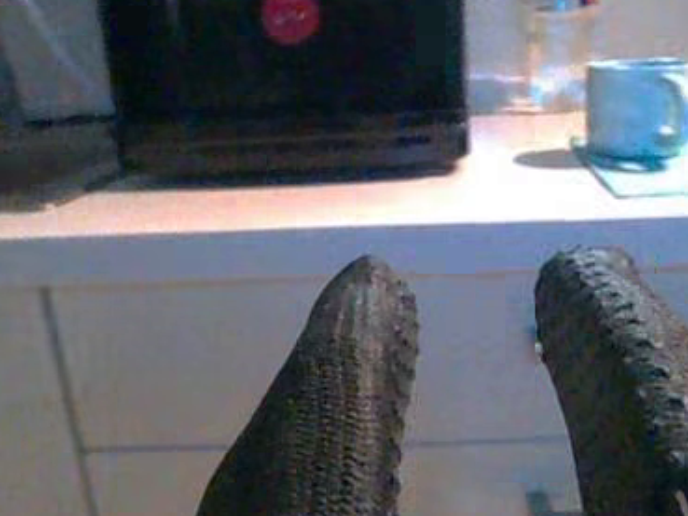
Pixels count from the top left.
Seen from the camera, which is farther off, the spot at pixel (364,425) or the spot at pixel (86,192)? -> The spot at pixel (86,192)
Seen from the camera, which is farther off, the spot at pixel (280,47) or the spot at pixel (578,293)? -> The spot at pixel (280,47)
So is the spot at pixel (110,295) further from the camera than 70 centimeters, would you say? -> No
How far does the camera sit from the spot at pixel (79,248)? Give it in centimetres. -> Approximately 47.9 centimeters
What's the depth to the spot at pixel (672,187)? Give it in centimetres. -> Approximately 47.9 centimeters
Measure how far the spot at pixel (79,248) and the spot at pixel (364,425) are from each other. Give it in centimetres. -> Approximately 44.0 centimeters
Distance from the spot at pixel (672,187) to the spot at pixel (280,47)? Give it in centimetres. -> Approximately 31.8 centimeters
